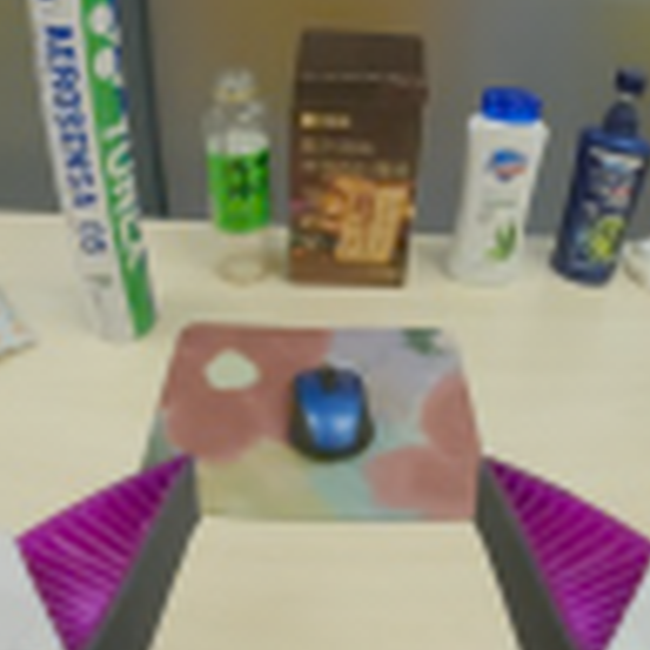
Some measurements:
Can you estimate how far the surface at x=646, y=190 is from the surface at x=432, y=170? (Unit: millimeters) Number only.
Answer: 322
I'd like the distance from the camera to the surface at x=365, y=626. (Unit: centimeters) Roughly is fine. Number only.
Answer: 33
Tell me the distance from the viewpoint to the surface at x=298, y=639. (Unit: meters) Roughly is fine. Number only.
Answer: 0.33
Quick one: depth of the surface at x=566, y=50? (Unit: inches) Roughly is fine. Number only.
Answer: 24
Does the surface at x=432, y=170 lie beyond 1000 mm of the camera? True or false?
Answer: False.
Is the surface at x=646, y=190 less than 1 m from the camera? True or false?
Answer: True.
